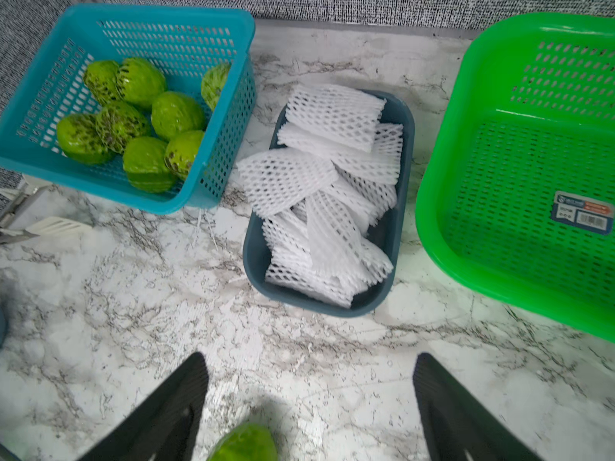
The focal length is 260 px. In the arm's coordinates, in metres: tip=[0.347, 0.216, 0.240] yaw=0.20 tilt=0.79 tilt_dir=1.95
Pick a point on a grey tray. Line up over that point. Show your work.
Grey tray: pixel (395, 227)
Going straight down, the gripper lands at: (347, 330)
Error right in the picture ≈ 0.055 m
Error up in the picture ≈ 0.098 m
Picture right, in the arm's axes = (cos(yaw), sin(yaw)) = (cos(0.20), sin(0.20)) = (0.980, 0.199)
Picture up, in the arm's axes = (-sin(yaw), cos(yaw)) = (-0.199, 0.980)
Move = error right · picture right + error up · picture up = 0.055 · (0.980, 0.199) + 0.098 · (-0.199, 0.980) = (0.034, 0.107) m
Goal = tip + move = (0.347, 0.216) + (0.034, 0.107) = (0.381, 0.323) m
Length of the move = √(0.034² + 0.107²) = 0.112 m
Lined up to begin with (within 0.02 m)? 0.112 ≥ 0.02, so no
